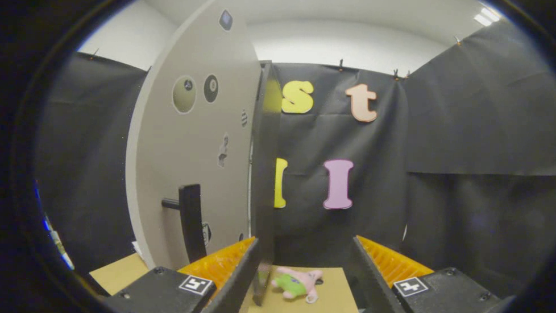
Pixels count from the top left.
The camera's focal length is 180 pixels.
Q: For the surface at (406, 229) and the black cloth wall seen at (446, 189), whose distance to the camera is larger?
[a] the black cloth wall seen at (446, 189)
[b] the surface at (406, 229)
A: [b]
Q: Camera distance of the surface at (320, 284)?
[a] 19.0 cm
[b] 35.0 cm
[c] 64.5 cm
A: [c]
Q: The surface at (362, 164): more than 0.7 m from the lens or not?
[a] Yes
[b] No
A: [a]
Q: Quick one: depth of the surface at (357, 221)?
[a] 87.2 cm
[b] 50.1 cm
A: [a]
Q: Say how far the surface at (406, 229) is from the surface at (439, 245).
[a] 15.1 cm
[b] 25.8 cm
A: [b]
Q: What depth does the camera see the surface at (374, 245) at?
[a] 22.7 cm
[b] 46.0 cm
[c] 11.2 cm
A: [c]
